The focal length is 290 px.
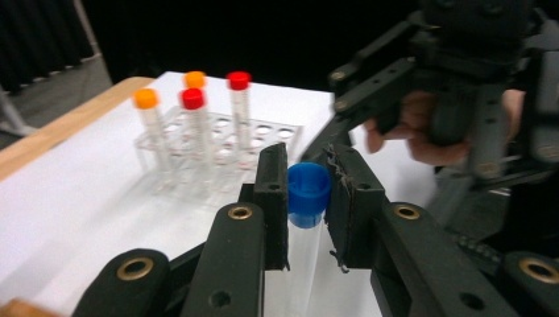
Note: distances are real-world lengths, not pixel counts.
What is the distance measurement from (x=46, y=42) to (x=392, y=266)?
2565 mm

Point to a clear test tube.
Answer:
[310, 189]

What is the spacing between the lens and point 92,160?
1.220 feet

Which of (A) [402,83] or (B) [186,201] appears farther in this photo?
(B) [186,201]

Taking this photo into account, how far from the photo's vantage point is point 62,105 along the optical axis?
68.09 inches

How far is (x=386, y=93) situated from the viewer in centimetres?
15.8

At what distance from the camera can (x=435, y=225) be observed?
0.219ft

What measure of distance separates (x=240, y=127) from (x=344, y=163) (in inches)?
8.94

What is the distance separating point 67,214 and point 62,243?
39 mm

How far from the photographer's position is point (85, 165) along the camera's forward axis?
36.4 centimetres

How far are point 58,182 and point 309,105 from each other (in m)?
0.367

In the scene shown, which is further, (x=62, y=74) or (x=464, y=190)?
(x=62, y=74)

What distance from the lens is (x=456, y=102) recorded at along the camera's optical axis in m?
0.165

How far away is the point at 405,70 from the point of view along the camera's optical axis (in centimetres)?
15.6

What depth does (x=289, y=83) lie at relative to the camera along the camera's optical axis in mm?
1053

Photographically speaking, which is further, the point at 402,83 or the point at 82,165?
the point at 82,165

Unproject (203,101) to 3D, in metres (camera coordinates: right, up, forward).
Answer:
(-0.065, 0.050, 0.246)

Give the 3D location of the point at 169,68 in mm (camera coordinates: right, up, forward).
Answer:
(-522, 431, 1352)
